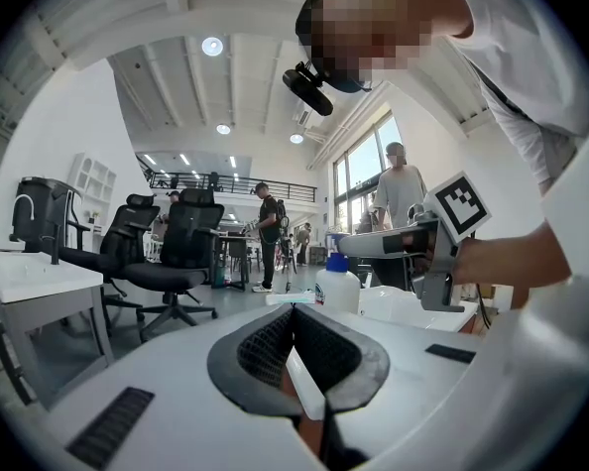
Q1. For the log: distance between the spot at pixel (x=251, y=157) and the spot at pixel (x=181, y=211)?
A) 12.5 ft B) 19.8 ft
A1. B)

Q2. Give the depth of the spot at pixel (x=300, y=213) relative to the camera.
A) 23.1 ft B) 16.5 ft
A2. A)

Q3. Depth reading at the spot at pixel (x=251, y=157)?
A) 20.0 ft B) 9.4 ft C) 4.4 ft D) 42.7 ft
A3. A)

